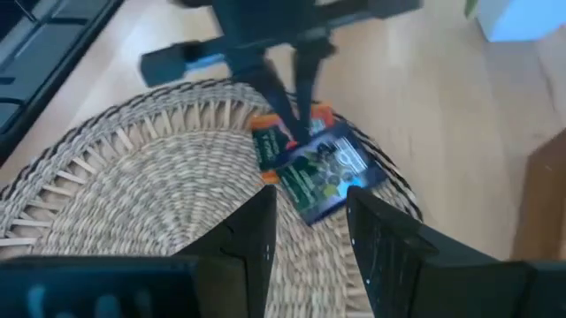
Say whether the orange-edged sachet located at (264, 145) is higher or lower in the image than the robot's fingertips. higher
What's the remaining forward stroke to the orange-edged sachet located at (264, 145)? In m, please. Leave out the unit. 0.143
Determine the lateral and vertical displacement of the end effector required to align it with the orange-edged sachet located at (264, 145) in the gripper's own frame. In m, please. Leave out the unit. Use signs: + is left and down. [0.026, 0.022]
